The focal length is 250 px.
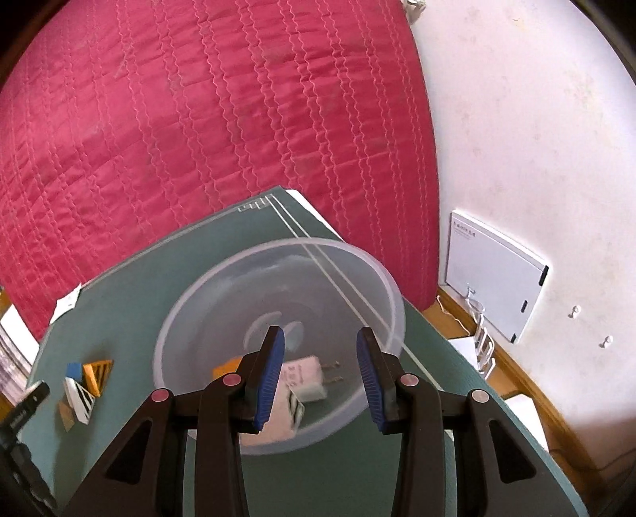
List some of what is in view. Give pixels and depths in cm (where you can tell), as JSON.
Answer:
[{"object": "orange tile", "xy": [226, 370]}, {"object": "white plug charger", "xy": [308, 376], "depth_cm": 15.6}, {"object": "clear plastic bowl", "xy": [278, 247]}, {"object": "white board", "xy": [493, 274], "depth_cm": 63.8}]

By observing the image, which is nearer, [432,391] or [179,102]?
[432,391]

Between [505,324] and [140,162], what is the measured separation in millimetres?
1154

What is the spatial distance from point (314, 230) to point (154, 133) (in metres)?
0.450

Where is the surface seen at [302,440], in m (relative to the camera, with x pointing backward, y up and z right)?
(-0.110, -0.093, -0.009)

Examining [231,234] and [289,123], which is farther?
[289,123]

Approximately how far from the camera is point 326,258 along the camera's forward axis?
10.65 inches

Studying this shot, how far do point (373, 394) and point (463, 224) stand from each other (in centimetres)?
80.4

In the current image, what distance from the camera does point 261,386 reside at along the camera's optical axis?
0.075 metres

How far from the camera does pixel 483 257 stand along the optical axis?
665 millimetres

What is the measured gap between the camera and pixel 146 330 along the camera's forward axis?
263mm

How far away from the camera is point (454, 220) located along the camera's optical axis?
740 millimetres

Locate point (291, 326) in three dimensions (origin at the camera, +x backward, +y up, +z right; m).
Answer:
(-0.216, -0.051, -0.024)

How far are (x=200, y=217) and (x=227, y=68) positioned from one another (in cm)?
37.3

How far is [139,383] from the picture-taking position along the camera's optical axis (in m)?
0.194

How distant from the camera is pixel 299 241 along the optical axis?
27.9 cm

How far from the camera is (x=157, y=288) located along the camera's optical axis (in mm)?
340
